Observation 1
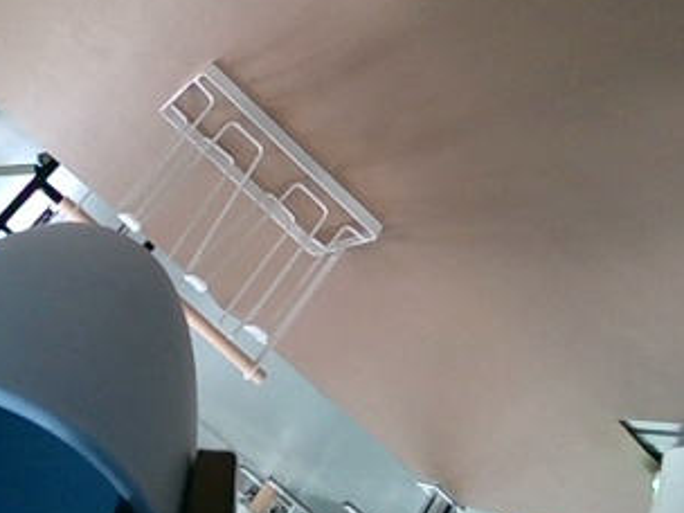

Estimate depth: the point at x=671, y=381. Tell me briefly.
0.784 m, roughly.
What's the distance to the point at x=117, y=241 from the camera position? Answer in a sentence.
Its depth is about 0.184 m.
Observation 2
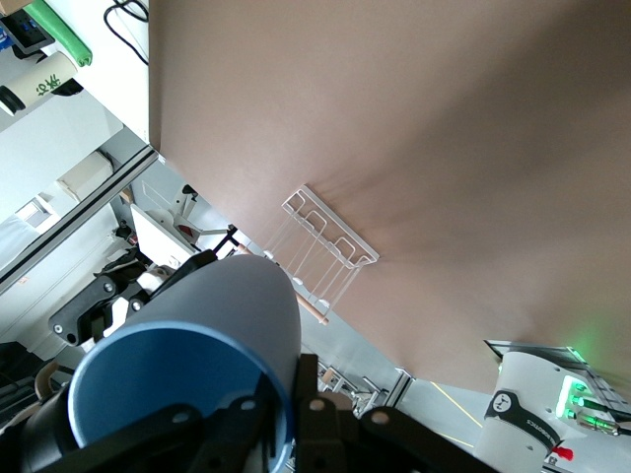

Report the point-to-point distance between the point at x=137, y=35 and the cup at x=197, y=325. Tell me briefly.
Estimated: 0.829 m.
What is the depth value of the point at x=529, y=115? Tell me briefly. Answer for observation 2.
Looks like 0.401 m.
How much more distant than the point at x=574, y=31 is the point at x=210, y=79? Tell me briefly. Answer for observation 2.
0.390 m behind.
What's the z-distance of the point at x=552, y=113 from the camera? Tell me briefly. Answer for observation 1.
Depth: 0.591 m.
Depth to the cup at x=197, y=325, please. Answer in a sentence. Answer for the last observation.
The camera is 0.117 m from the cup at x=197, y=325.
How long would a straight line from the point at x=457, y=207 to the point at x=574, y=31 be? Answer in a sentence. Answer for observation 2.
That's roughly 0.283 m.
